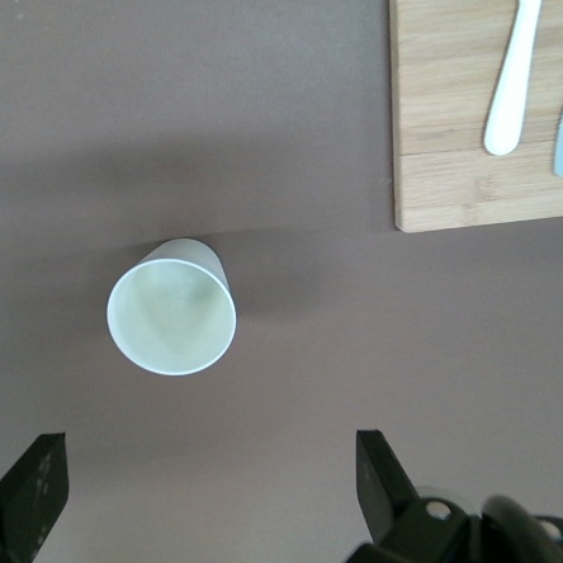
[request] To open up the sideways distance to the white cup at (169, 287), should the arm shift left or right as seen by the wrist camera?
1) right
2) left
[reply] 1
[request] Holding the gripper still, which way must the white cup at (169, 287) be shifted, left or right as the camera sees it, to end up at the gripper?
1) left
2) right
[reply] 2
